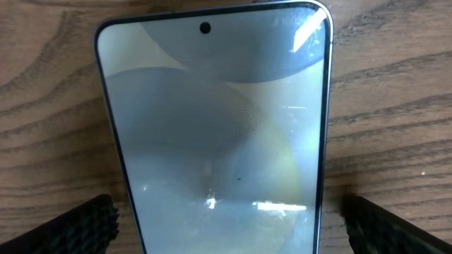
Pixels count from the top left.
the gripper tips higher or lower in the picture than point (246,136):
lower
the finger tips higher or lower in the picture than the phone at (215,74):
lower
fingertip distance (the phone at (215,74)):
5.5 cm
